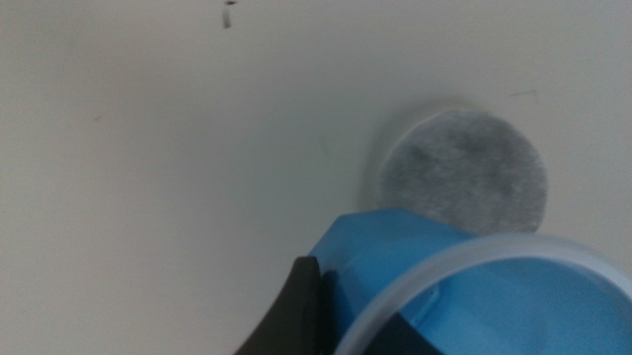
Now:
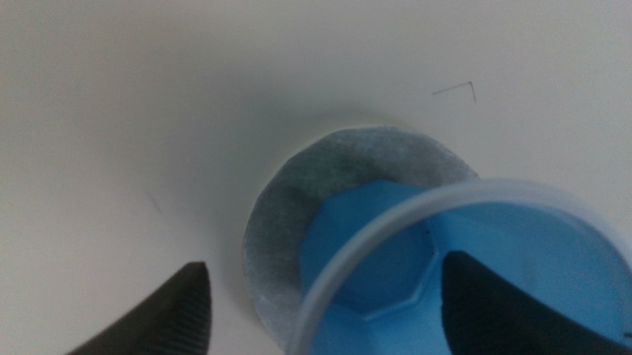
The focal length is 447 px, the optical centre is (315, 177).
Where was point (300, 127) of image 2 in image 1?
[422, 108]
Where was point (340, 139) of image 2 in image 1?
[449, 117]
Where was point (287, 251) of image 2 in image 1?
[407, 190]
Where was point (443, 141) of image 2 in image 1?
[516, 127]
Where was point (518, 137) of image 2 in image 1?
[566, 132]
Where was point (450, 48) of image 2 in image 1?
[523, 67]
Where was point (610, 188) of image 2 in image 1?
[630, 175]
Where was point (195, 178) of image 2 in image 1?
[351, 134]
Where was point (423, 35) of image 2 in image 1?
[505, 56]
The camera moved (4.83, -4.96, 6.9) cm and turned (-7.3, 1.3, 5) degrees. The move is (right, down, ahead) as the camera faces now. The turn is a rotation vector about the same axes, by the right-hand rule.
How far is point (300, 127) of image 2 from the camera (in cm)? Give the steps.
In image 1: (422, 108)
Lens distortion: small
Without the rotation = (422, 108) rotated by (7.3, -1.3, -5) degrees = (405, 40)
Parallax in x = 405 - 300 = 105 px
Pixels from centre = 405 - 315 = 90 px
Depth = (focal length × move right - pixels from centre × move ahead) / parallax = (447 × 4.83 - 90 × 6.9) / 105 = (2159.01 - 621) / 105 = 1538.01 / 105 = 14.6 cm
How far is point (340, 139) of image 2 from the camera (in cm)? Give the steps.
In image 1: (449, 117)
Lens distortion: small
Without the rotation = (449, 117) rotated by (7.3, -1.3, -5) degrees = (433, 47)
Parallax in x = 433 - 340 = 93 px
Pixels from centre = 433 - 315 = 118 px
Depth = (focal length × move right - pixels from centre × move ahead) / parallax = (447 × 4.83 - 118 × 6.9) / 93 = (2159.01 - 814.2) / 93 = 1344.81 / 93 = 14.5 cm
